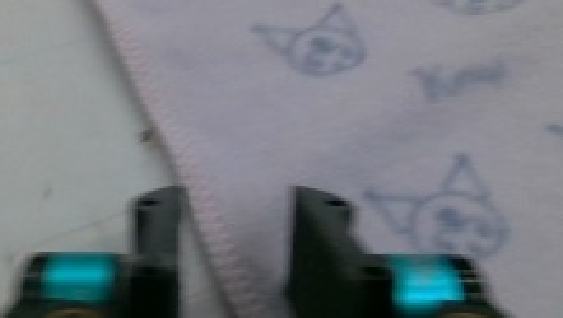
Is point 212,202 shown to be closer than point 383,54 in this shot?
Yes

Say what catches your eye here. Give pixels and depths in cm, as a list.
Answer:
- towel [470, 67]: 16.5 cm

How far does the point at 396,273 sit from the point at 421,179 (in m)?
0.064

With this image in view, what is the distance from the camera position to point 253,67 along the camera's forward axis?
152mm

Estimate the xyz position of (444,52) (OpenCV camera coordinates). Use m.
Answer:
(0.044, -0.029, 0.167)

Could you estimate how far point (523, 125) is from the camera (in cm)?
15.4

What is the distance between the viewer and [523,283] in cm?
12.5

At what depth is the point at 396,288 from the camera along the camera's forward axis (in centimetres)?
7.6

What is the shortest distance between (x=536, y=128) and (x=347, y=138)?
0.161 feet

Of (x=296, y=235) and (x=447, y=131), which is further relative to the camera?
(x=447, y=131)

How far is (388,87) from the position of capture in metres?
0.155

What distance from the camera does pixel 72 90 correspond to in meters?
0.138

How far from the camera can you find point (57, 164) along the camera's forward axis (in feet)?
0.406

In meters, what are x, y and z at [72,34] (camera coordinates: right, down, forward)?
(-0.058, -0.035, 0.150)

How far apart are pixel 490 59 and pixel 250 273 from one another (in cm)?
9.6

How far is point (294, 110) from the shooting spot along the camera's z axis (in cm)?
14.5

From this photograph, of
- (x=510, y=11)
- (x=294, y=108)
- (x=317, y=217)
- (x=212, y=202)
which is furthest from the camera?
(x=510, y=11)

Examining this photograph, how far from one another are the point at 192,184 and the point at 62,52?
0.183 feet
